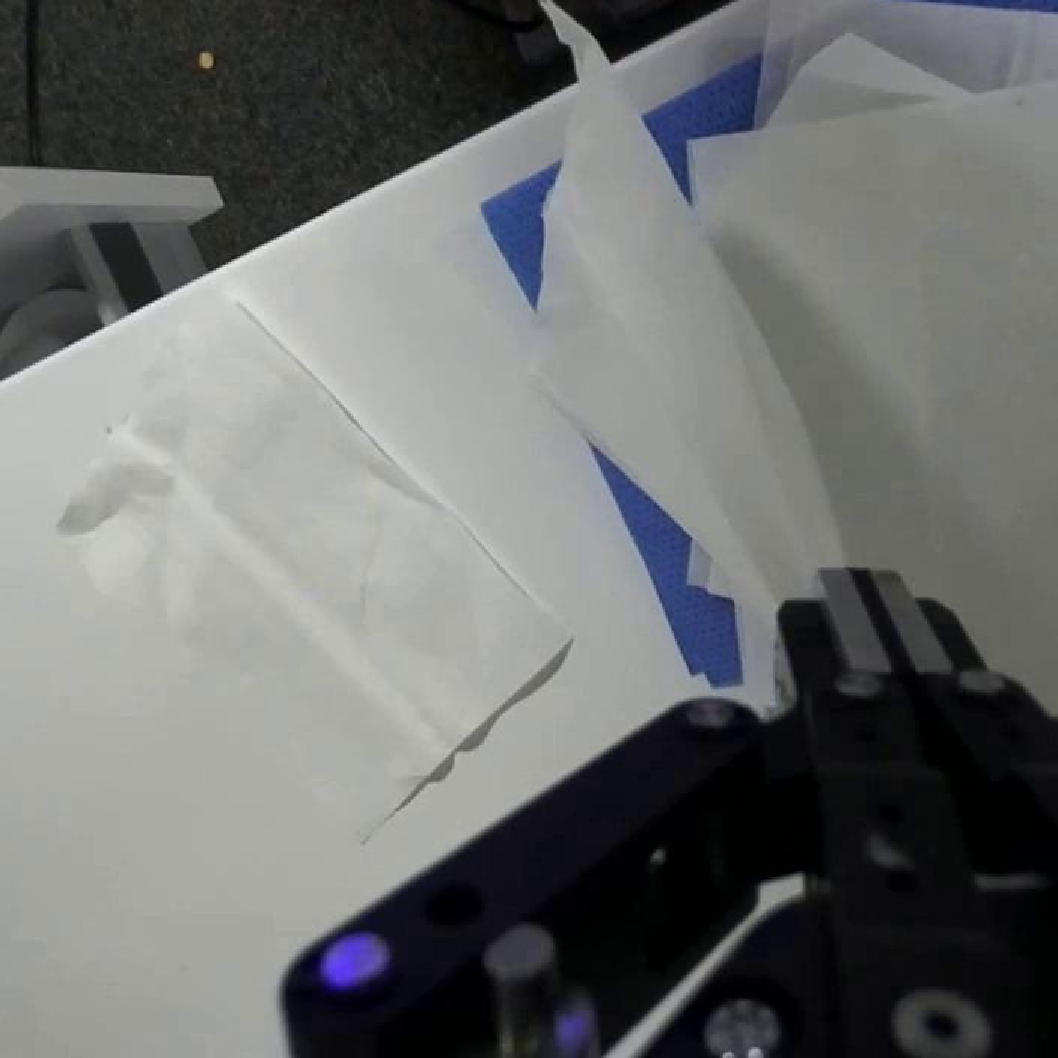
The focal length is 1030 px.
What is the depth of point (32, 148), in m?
1.482
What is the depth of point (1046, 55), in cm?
29.5
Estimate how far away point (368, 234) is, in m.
0.380
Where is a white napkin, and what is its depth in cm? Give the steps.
Pixel: (255, 528)
Edges: (135, 412), (464, 740)
Size in the image = √((464 - 135)² + (740 - 412)²) = 465 px
Physical size ≈ 19.4 cm
Depth = focal length · physical size / size in the image = 1030 · 19.4 / 465 = 43.0 cm
